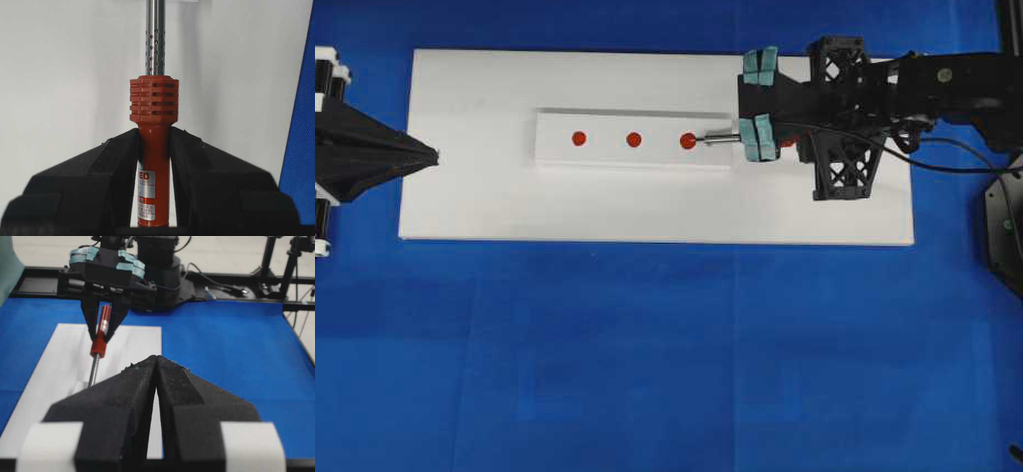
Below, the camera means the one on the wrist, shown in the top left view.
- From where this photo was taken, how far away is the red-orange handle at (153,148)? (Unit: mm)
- about 154 millimetres
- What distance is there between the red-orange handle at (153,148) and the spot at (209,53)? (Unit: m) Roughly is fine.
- about 0.09 metres
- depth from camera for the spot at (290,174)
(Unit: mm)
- about 249 millimetres
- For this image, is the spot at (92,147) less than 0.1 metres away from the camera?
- no
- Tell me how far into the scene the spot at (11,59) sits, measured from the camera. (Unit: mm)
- about 193 millimetres
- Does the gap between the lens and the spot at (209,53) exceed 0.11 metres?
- yes
